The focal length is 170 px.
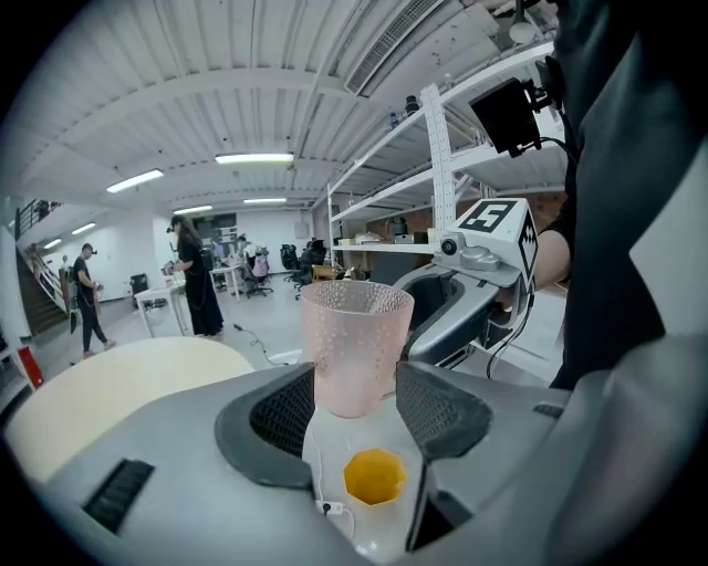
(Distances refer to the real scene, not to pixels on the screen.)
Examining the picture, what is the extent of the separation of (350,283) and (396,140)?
1.443 meters

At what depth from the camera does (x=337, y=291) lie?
0.130m

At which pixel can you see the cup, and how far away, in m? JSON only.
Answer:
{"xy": [356, 345], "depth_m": 0.090}

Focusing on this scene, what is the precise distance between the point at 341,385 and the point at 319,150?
4.005 meters

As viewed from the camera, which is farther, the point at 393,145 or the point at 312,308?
the point at 393,145

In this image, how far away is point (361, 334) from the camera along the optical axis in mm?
88

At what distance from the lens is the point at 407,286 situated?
0.188 meters

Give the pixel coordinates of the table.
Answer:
(111, 376)

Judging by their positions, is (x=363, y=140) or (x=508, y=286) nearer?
(x=508, y=286)

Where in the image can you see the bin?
[374,477]

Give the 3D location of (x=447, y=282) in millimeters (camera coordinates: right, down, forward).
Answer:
(102, -1, 173)

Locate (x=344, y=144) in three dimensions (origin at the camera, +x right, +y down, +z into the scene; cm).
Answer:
(-22.0, -270.0, 269.9)

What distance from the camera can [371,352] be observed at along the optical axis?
92mm

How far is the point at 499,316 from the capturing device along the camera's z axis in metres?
0.136

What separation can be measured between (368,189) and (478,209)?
276.6 cm

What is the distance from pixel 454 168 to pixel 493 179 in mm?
366

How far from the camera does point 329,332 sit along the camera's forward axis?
0.091 metres

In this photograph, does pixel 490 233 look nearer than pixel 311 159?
Yes

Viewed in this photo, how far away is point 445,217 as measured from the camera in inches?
29.13

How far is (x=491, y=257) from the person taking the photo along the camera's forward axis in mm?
131
